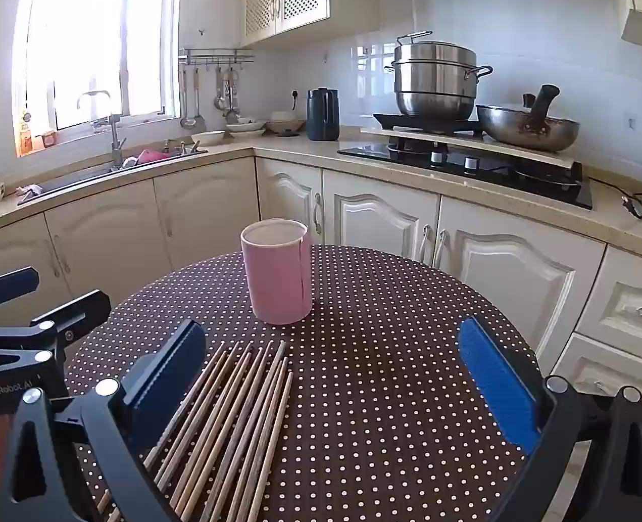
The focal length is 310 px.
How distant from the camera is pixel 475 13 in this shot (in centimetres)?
81.5

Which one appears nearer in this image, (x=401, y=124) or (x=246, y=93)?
(x=401, y=124)

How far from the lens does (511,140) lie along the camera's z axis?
2.136 ft

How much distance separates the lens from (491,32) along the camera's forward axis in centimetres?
81.3

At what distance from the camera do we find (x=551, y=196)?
1.820ft

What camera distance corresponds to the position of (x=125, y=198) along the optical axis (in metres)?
0.914

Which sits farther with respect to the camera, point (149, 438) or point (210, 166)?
point (210, 166)

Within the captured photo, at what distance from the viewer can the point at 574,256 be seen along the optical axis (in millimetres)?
481

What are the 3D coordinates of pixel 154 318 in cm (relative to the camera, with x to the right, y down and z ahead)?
(-23.6, 8.6, 39.5)

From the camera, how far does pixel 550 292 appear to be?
54.9 centimetres

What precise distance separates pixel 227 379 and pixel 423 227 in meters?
0.613

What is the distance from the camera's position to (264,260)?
0.349m

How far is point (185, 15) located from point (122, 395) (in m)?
1.876

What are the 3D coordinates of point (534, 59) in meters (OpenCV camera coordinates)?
(0.771, -0.707, 0.745)

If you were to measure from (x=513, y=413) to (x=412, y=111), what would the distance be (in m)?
0.965

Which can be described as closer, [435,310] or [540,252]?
[435,310]

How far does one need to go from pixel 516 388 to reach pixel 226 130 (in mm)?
1771

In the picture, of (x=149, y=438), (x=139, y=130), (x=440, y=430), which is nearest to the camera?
(x=149, y=438)

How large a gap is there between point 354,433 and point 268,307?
0.618 ft

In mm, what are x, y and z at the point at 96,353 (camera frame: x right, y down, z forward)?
(-293, 129, 318)

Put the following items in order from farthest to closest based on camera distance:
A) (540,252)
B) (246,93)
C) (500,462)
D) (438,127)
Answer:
1. (246,93)
2. (438,127)
3. (540,252)
4. (500,462)

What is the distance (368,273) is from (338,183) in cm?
50.1

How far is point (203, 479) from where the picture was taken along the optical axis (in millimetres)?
202
